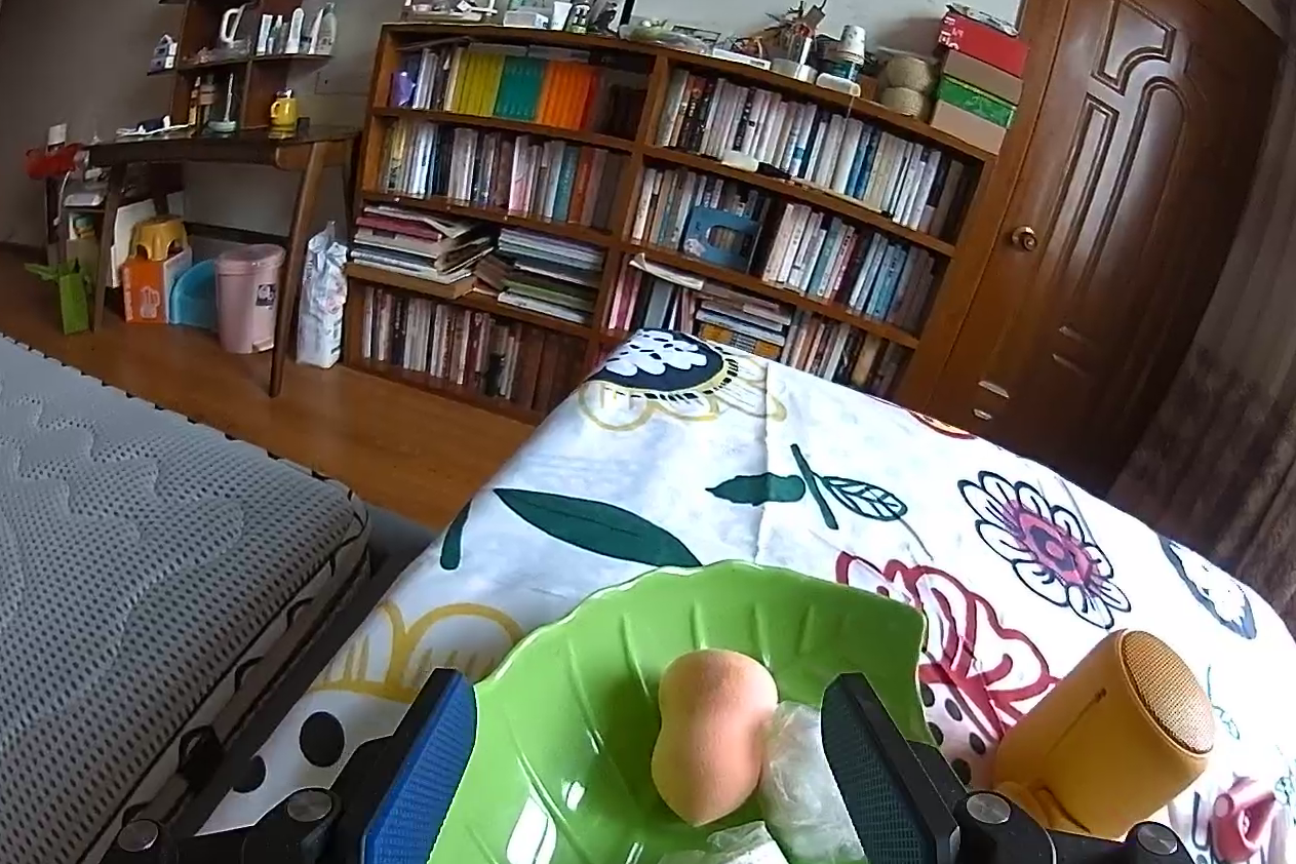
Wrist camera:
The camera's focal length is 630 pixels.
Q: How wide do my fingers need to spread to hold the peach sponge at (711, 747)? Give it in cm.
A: approx. 3.2 cm
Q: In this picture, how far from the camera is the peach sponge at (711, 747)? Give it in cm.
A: approx. 17.5 cm
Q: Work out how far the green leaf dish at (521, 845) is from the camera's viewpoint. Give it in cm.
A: approx. 15.8 cm
